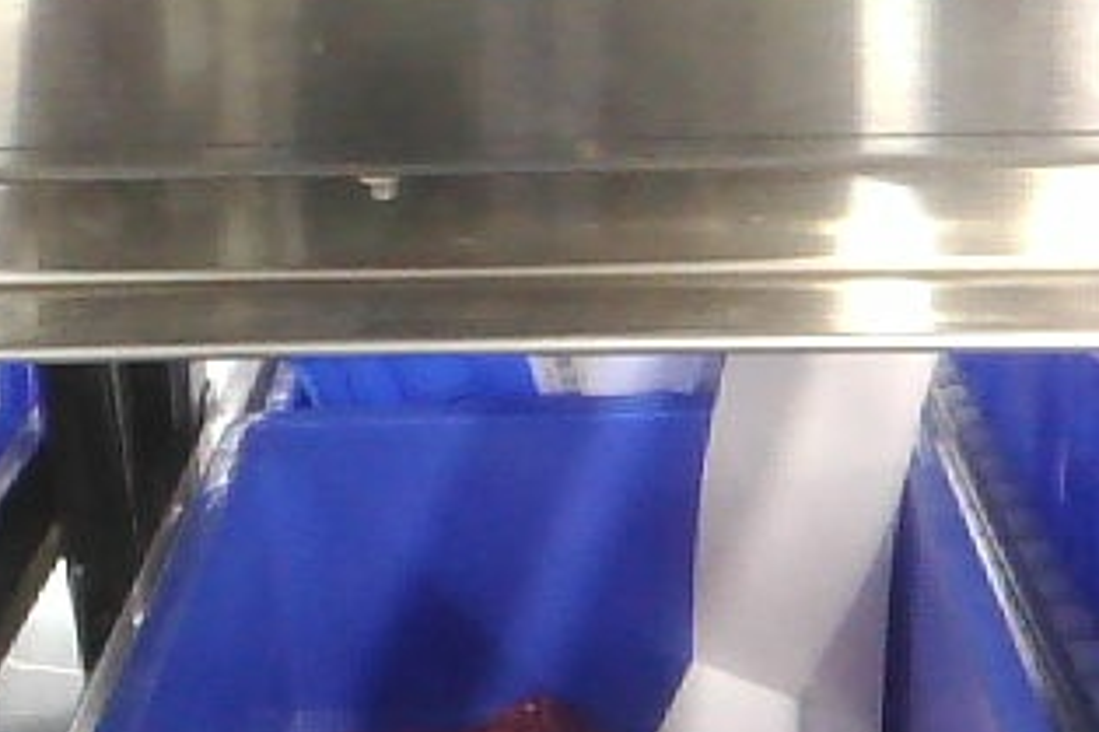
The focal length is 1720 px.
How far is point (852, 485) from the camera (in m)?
0.827
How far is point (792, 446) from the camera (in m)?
0.848
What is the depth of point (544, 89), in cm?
26.3
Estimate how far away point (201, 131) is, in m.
0.264
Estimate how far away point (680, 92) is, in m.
0.263
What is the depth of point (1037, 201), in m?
0.299
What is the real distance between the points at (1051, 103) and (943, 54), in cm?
1.9
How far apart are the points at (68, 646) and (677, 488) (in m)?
0.727
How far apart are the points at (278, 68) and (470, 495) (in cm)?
65.9
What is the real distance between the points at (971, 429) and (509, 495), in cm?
48.0
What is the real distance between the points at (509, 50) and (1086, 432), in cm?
83.3
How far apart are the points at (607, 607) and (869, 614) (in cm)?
14.1
